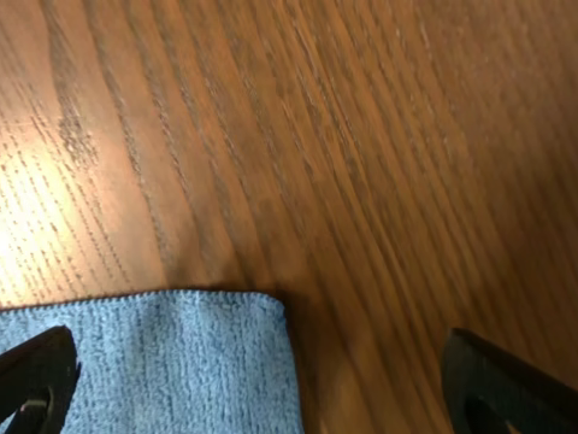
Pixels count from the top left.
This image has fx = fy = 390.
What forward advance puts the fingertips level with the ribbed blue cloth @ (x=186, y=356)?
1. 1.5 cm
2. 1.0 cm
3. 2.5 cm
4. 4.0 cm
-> 4
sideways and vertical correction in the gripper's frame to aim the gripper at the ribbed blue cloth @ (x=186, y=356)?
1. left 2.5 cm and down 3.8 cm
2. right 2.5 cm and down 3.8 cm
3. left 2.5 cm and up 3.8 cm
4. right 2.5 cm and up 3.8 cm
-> 1
